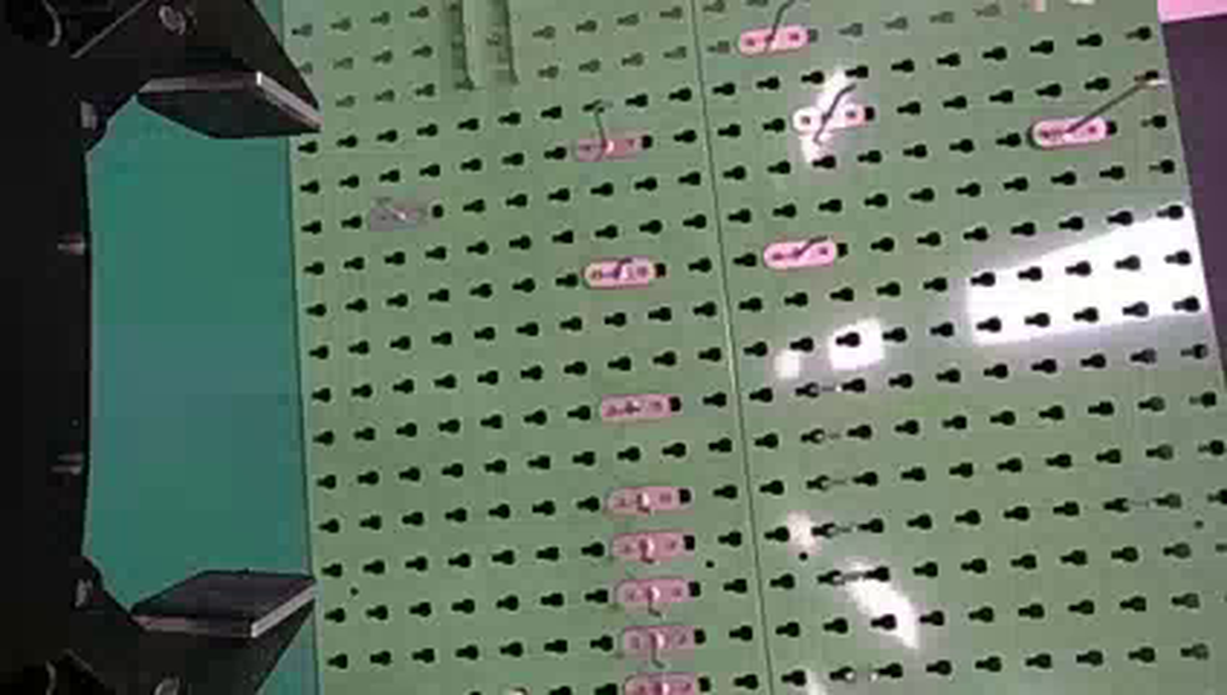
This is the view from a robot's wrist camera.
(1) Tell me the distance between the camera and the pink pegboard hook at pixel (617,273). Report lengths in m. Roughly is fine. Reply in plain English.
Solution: The pink pegboard hook at pixel (617,273) sits about 0.70 m away.
